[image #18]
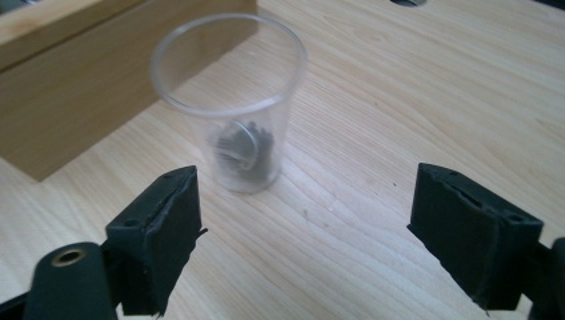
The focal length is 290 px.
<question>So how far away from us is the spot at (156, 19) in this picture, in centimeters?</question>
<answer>20.2 cm</answer>
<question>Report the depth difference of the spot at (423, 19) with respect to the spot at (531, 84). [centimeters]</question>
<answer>5.1 cm</answer>
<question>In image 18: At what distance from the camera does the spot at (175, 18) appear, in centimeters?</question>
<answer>21.3 cm</answer>
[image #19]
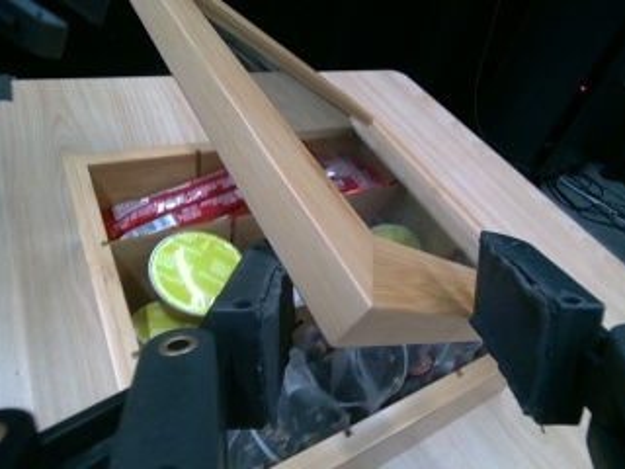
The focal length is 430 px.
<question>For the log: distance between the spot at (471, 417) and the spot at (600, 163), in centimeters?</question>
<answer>214.4 cm</answer>
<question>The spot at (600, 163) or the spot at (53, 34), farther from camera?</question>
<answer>the spot at (600, 163)</answer>
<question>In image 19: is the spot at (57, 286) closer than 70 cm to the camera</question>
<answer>yes</answer>
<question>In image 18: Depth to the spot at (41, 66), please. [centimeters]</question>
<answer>16.3 cm</answer>
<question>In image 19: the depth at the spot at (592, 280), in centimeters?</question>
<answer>39.7 cm</answer>
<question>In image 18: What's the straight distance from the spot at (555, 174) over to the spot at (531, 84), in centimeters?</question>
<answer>9.7 cm</answer>
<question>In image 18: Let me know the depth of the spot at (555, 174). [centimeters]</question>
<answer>21.3 cm</answer>
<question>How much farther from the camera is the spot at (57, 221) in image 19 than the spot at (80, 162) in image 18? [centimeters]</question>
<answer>12.1 cm</answer>
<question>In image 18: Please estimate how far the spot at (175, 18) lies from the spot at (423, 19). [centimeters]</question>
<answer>25.8 cm</answer>
